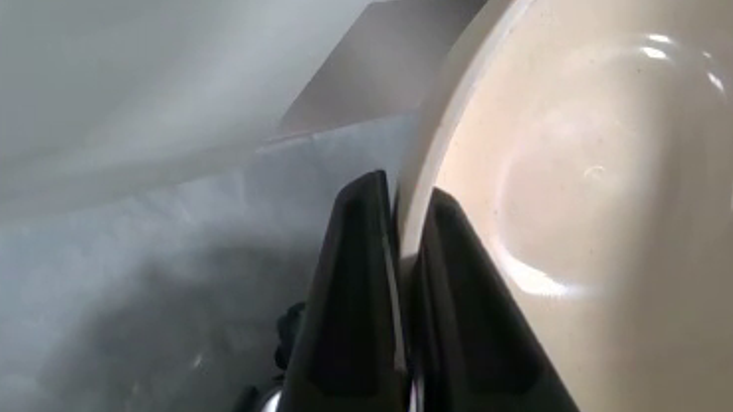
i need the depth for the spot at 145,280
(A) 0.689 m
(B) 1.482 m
(A)
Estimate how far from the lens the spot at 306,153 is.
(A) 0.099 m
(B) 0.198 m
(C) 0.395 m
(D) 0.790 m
(D)
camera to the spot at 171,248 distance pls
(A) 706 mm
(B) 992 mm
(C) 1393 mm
(A)
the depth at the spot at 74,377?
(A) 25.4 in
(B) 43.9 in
(A)
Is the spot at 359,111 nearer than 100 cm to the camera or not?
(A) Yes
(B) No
(A)
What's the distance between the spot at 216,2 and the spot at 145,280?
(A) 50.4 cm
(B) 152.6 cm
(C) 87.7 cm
(A)
